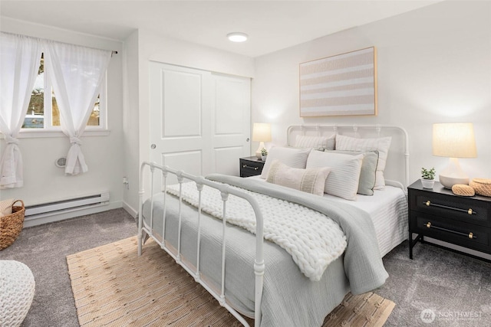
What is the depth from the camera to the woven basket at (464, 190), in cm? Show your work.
Edge pixels: (451, 189), (474, 191)
Physical size parallel to the image plane ≈ 18.4 cm
Size in the image = √((474 − 451)² + (191 − 189)²) = 23 px
Focal length ≈ 260 px
Distance from the camera = focal length × physical size / size in the image = 260 × 18.4 / 23 = 208.0 cm
